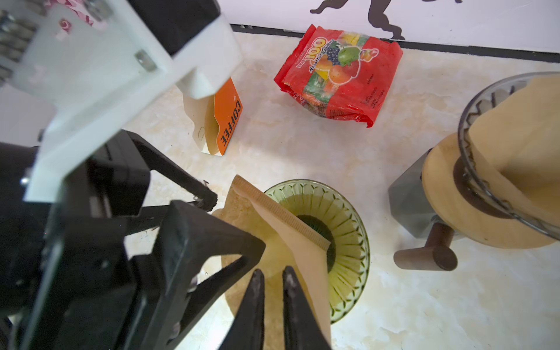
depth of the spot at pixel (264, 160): 0.348 metres
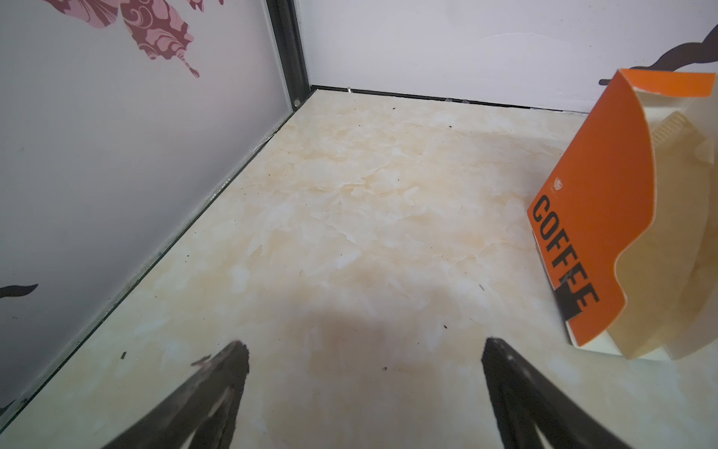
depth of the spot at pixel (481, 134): 0.320 metres
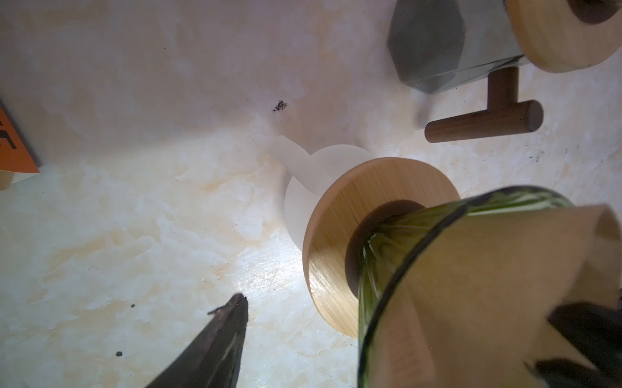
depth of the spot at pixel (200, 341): 0.066 metres
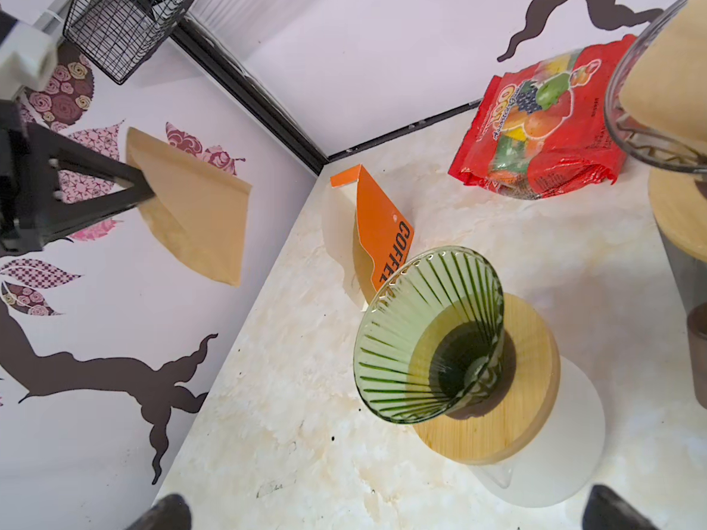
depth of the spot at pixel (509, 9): 0.486 metres
